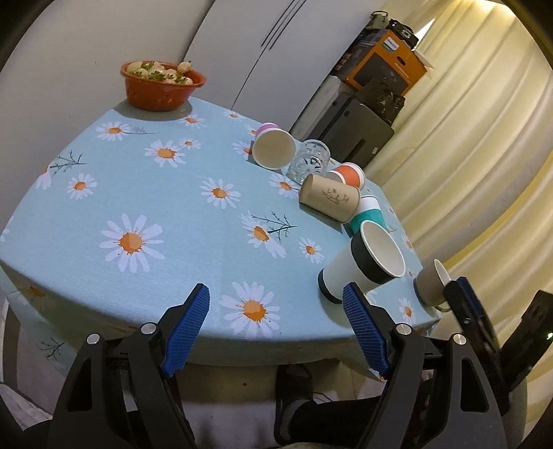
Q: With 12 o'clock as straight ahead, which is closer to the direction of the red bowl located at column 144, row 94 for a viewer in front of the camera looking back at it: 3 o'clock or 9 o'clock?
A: 3 o'clock
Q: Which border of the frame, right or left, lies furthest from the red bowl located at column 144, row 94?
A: right
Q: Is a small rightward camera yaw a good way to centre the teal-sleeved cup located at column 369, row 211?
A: yes
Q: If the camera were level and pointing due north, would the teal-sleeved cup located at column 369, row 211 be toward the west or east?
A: east
